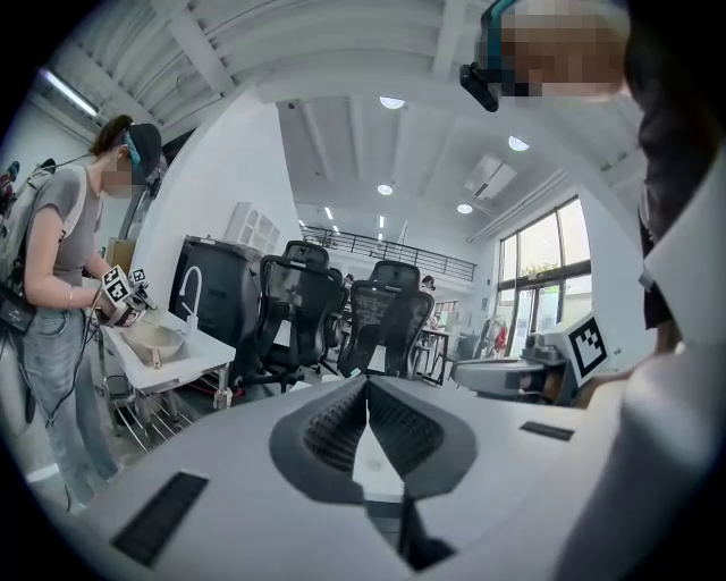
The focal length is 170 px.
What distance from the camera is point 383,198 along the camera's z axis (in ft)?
19.607

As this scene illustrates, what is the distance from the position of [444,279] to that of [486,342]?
107.66 inches

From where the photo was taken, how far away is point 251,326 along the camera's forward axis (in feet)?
3.620

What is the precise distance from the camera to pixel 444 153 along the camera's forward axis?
378.4cm

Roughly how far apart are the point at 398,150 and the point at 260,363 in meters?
6.067

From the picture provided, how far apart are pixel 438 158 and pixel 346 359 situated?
5771mm

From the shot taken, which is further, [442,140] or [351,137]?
[351,137]

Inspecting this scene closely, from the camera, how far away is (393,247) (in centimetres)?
628.6

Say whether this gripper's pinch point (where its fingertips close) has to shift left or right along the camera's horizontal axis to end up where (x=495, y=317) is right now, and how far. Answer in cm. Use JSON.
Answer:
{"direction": "right", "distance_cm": 381.8}

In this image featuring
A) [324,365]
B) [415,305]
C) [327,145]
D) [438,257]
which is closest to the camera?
[415,305]

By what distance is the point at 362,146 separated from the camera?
4519mm

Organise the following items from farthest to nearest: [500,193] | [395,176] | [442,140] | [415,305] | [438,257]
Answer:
[438,257], [395,176], [500,193], [442,140], [415,305]

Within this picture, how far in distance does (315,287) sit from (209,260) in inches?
29.64

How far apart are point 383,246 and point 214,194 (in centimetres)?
544.8

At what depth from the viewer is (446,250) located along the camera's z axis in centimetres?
616.5

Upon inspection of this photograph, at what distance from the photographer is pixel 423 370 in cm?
255.1

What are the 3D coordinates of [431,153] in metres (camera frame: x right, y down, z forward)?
(2.029, -4.017, 4.044)

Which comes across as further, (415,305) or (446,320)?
(446,320)

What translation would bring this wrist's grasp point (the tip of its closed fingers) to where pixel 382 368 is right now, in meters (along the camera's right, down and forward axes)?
(0.116, 0.418, 0.871)

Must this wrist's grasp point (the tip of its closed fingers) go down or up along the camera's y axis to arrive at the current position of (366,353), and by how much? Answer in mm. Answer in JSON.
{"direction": "down", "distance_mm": 338}

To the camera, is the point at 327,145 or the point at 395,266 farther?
the point at 327,145

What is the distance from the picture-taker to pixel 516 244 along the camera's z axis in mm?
4244

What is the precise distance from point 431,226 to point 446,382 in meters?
5.636

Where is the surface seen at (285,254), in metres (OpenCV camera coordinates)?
(-0.492, -0.229, 1.030)

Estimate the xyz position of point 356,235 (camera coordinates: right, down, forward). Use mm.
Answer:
(-212, -2085, 6309)

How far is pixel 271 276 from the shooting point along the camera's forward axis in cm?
101.0

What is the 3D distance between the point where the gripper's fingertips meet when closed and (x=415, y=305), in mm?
949
